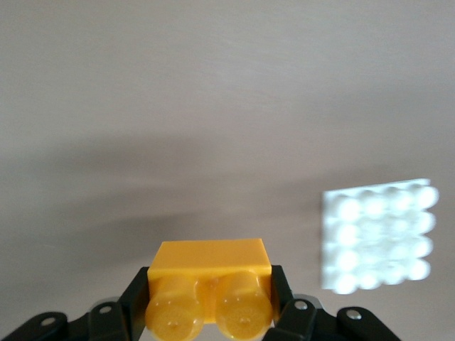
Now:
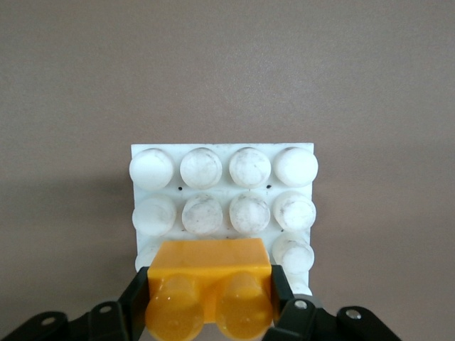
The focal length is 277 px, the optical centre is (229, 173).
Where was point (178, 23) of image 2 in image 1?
[357, 118]
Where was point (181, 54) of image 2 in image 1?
[357, 136]
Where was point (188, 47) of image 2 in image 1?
[361, 131]
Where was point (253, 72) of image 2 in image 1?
[396, 142]
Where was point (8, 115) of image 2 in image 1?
[256, 184]
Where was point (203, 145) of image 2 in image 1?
[367, 188]
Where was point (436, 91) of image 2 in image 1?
out of view
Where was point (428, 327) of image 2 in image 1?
out of view
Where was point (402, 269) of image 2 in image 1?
out of view
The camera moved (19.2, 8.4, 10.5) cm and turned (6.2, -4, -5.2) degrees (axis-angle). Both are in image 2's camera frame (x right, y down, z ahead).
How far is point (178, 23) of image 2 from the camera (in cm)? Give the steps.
Match in image 1: (357, 118)
Lens distortion: small
Corrected for the turn = (357, 118) rotated by (-6.2, 4, 5.2) degrees = (383, 160)
Shift in x = 383 - 178 = 205 px
Pixels from centre = 383 - 229 = 154 px
Depth = (focal length · move right - pixels from centre · move ahead) / shift = (277 · 19.2 - 154 · 10.5) / 205 = (5318.4 - 1617) / 205 = 3701.4 / 205 = 18.1 cm
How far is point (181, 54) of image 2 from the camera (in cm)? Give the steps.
Match in image 1: (357, 136)
Lens distortion: small
Corrected for the turn = (357, 136) rotated by (-6.2, 4, 5.2) degrees = (382, 178)
Shift in x = 382 - 181 = 201 px
Pixels from centre = 382 - 229 = 153 px
Depth = (focal length · move right - pixels from centre · move ahead) / shift = (277 · 19.2 - 153 · 10.5) / 201 = (5318.4 - 1606.5) / 201 = 3711.9 / 201 = 18.5 cm
